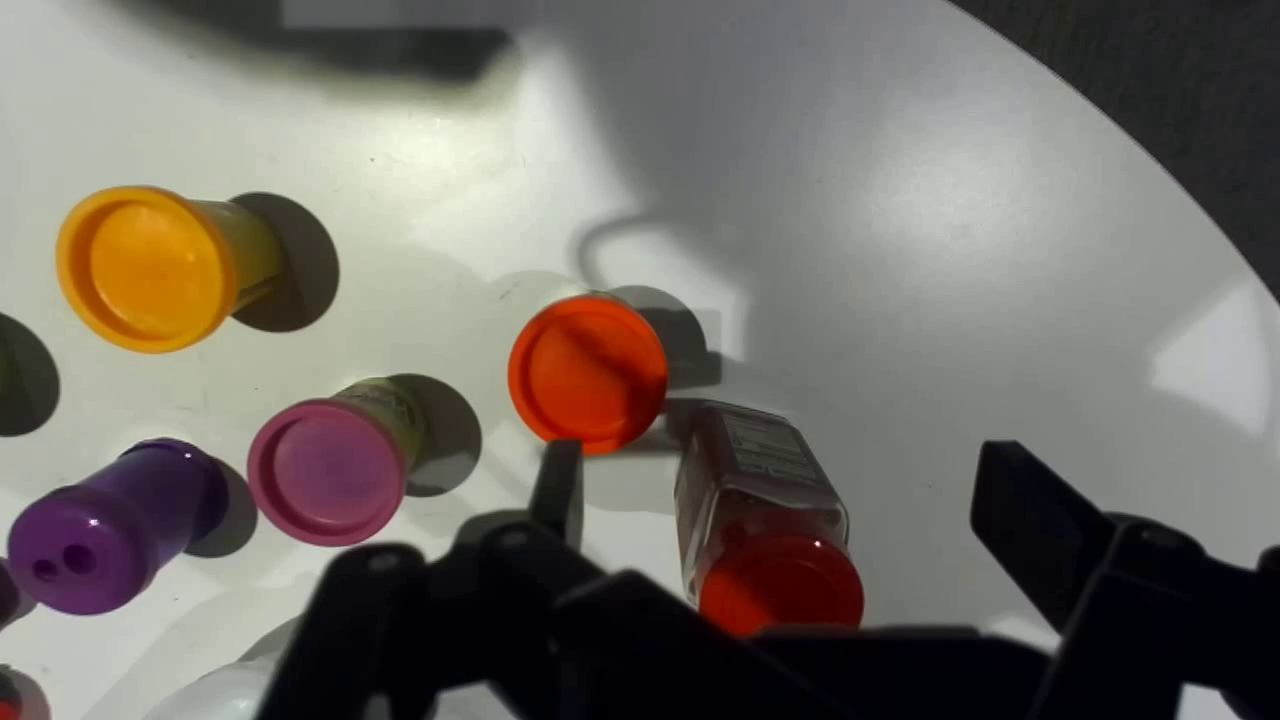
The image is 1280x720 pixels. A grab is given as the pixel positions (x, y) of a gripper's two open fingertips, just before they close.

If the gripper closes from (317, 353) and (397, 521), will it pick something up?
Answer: Yes

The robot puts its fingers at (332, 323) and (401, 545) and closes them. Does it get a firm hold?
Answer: Yes

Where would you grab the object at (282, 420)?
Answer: [[281, 373], [432, 509]]

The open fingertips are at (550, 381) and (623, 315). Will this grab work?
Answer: No

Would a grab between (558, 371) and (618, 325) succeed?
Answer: No

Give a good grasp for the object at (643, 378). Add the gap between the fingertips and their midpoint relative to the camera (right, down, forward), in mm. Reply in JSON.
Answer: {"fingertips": [[568, 447], [621, 250]], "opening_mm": 74, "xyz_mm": [-18, -4, 257]}

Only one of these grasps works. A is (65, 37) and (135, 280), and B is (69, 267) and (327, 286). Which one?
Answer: B

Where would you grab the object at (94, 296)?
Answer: [[156, 152], [234, 360]]

